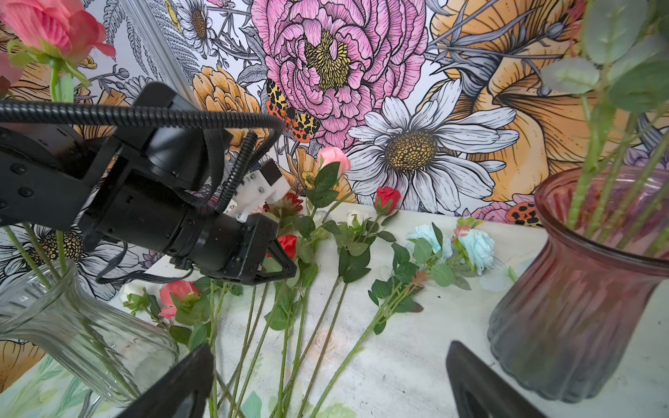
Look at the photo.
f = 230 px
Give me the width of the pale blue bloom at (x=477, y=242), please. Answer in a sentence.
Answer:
The width across the pale blue bloom at (x=477, y=242) works out to 4.5 centimetres.
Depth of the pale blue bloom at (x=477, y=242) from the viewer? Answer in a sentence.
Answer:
The camera sees the pale blue bloom at (x=477, y=242) at a depth of 36.0 centimetres.
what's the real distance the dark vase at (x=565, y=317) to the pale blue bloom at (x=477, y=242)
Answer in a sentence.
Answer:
The dark vase at (x=565, y=317) and the pale blue bloom at (x=477, y=242) are 17.3 centimetres apart.
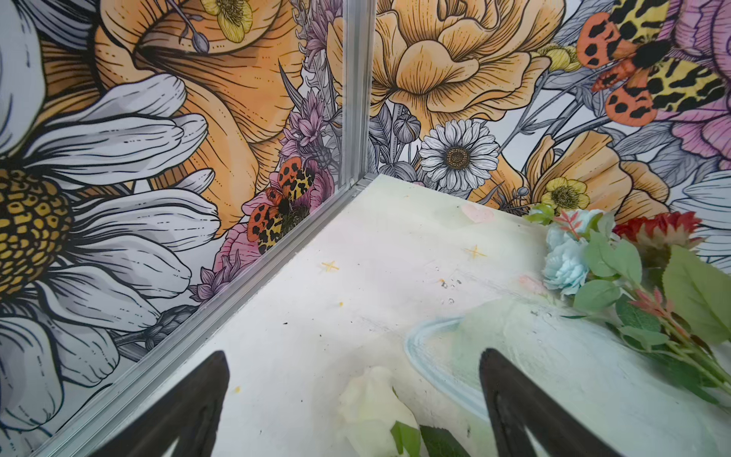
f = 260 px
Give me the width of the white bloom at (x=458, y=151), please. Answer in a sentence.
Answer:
The width across the white bloom at (x=458, y=151) works out to 11.9 centimetres.
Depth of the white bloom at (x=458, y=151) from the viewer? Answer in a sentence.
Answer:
The camera sees the white bloom at (x=458, y=151) at a depth of 41.9 centimetres.
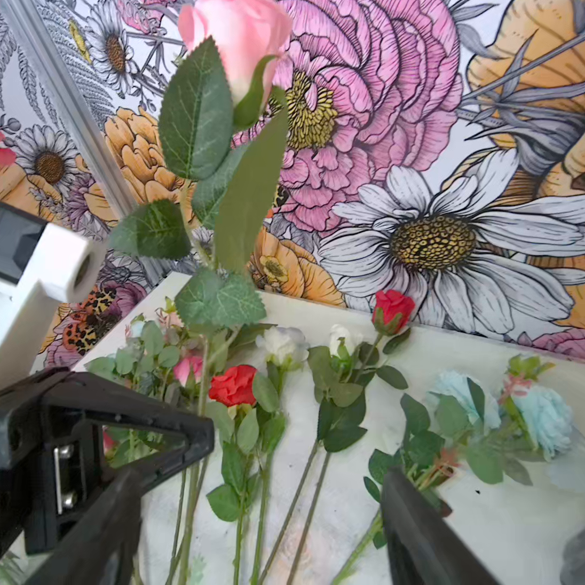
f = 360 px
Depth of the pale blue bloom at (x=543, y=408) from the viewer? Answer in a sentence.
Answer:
The camera sees the pale blue bloom at (x=543, y=408) at a depth of 34.7 centimetres.
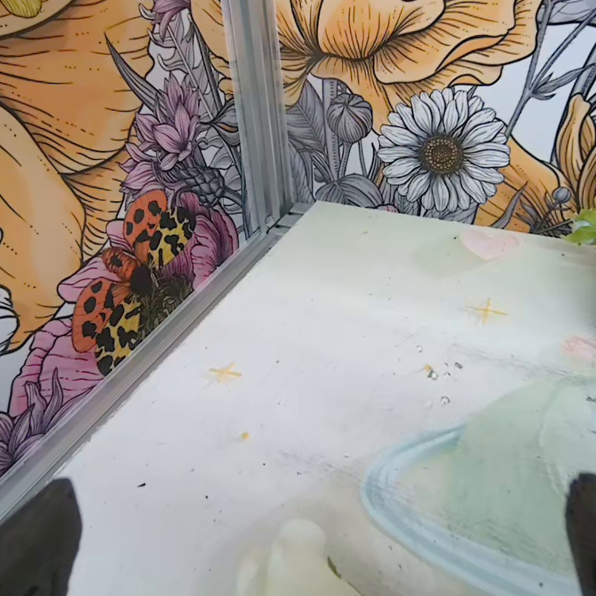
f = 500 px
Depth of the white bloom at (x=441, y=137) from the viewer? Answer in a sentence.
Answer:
The camera sees the white bloom at (x=441, y=137) at a depth of 46.6 centimetres.
